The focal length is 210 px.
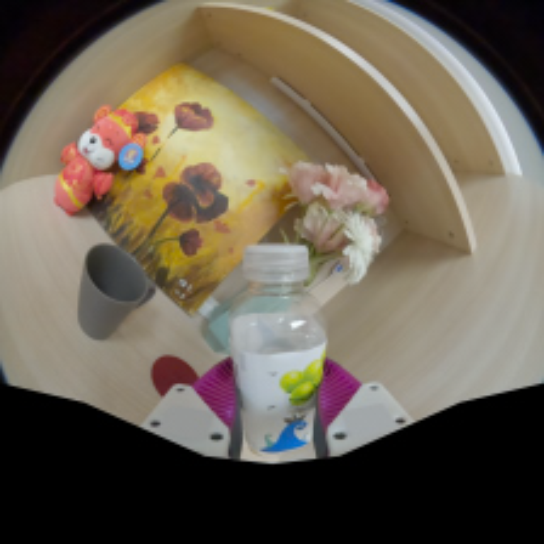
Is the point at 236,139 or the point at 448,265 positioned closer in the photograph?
the point at 448,265

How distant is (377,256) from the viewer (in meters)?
0.507

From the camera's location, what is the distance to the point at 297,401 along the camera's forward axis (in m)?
0.103

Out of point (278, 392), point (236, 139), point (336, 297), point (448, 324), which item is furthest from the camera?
point (336, 297)

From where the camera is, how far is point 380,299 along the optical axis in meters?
0.399

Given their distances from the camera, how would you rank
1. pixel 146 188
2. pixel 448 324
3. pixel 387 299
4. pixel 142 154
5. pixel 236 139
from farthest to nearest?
pixel 387 299, pixel 236 139, pixel 146 188, pixel 142 154, pixel 448 324

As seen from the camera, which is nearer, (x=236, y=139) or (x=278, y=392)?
(x=278, y=392)

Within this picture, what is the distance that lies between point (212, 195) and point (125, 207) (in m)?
0.184

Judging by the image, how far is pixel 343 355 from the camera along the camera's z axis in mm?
368

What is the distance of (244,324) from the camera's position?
104 millimetres

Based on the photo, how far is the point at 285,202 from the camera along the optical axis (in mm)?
401

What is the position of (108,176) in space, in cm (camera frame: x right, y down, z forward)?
(-29.9, -17.3, 26.4)

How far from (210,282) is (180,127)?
0.329 meters

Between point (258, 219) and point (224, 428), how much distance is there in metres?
0.367

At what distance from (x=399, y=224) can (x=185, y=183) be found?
0.519m

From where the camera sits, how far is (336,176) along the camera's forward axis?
27.5 centimetres

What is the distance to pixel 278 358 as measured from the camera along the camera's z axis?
96 millimetres

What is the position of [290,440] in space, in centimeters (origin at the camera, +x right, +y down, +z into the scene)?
(1.2, 11.3, 10.6)

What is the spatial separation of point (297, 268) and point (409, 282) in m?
0.363

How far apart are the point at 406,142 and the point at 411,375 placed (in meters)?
0.349

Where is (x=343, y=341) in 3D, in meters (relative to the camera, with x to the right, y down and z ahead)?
(0.144, 0.141, 0.398)

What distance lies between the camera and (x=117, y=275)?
22.5 cm
